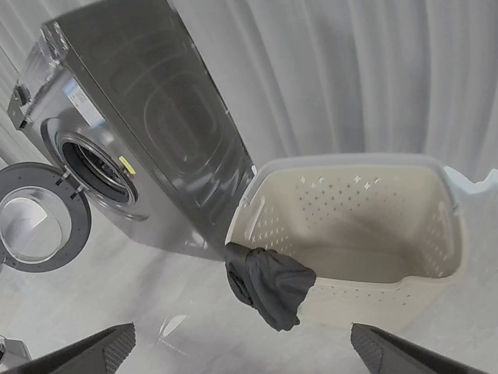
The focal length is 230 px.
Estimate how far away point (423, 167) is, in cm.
35.5
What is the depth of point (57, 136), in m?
0.591
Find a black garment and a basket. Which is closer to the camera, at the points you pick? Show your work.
Black garment: pixel (267, 280), depth ~ 35.2 cm
Basket: pixel (374, 223), depth ~ 52.4 cm
Compare the depths: 35.2 < 52.4
Closer: black garment
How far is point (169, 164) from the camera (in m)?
0.575
